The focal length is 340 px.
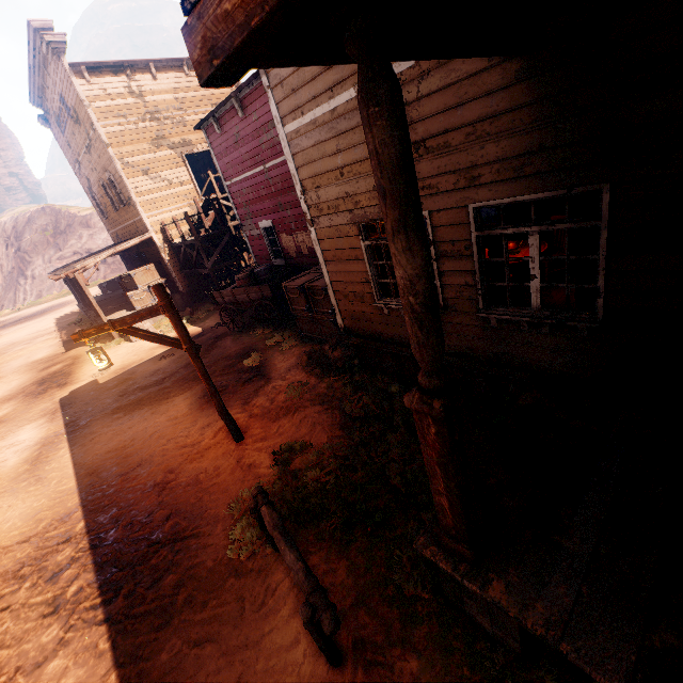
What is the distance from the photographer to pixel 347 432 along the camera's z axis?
6.23 m

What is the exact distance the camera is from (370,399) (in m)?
6.72

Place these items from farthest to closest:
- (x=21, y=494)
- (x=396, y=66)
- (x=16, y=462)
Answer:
(x=16, y=462) → (x=21, y=494) → (x=396, y=66)

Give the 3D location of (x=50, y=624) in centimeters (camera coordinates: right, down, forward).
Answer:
(-389, 379, 457)

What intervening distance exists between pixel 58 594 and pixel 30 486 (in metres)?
3.97

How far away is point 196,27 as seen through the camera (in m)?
1.34

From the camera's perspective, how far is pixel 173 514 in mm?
5688

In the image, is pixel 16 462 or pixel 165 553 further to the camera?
pixel 16 462

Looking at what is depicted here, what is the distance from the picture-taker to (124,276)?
17297 millimetres

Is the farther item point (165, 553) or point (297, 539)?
point (165, 553)

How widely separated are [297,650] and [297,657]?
0.06m

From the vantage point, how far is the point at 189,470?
658 centimetres

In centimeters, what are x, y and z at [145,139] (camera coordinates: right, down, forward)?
(-946, -977, 1650)

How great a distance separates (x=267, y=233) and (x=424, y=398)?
12.7 meters

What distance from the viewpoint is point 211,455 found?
6789 millimetres

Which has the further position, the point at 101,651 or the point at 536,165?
the point at 101,651

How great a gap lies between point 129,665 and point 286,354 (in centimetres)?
697

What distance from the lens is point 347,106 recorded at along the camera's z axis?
477cm

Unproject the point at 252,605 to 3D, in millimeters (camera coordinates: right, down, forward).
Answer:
(-1055, 3127, 4043)

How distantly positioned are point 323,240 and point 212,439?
474 centimetres

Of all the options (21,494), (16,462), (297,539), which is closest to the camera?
(297,539)

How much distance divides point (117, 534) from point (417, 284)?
6589 mm

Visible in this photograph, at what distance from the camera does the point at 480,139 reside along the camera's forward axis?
3.81m
